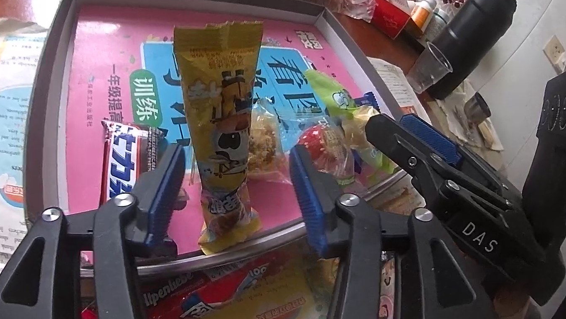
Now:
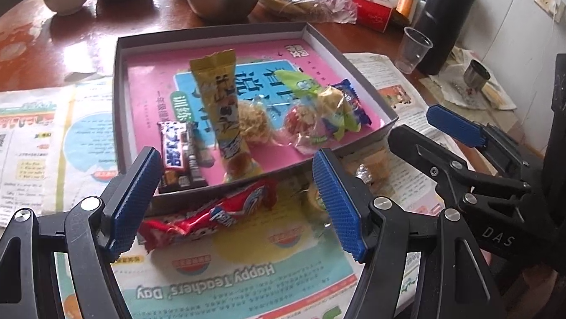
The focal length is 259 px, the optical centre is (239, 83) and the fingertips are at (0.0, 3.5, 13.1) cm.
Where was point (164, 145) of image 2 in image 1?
[108, 166]
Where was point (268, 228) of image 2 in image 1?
[258, 304]
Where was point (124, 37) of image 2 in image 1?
out of view
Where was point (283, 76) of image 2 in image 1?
[315, 81]
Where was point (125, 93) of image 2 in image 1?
[67, 61]
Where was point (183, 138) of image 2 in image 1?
[139, 162]
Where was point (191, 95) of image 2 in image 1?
[162, 79]
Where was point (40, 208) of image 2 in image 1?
out of view
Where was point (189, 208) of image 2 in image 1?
[142, 285]
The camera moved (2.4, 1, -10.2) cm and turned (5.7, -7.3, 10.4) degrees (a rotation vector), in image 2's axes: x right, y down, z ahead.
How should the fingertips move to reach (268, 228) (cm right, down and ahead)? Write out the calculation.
In image 1: (258, 304)
Lens distortion: too large to triangulate
Estimated depth ~ 19.7 cm
Right of the camera ~ 2.5 cm
Down from the camera ~ 12.5 cm
From the fingertips = (right, down, depth) - fingertips = (2.5, 12.5, 19.7) - (0.0, 3.5, 13.1) = (2.5, 9.0, 6.6) cm
If I closed now, would that point be between the fingertips? no
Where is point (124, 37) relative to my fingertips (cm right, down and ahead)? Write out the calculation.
In image 1: out of view, so can't triangulate
Estimated depth ~ 31.5 cm
Right of the camera ~ -15.3 cm
Down from the camera ~ -6.0 cm
From the fingertips = (right, down, depth) - fingertips = (-15.3, -6.0, 31.5) - (0.0, 3.5, 13.1) = (-15.3, -9.5, 18.4) cm
If I closed now, would that point be between the fingertips? no
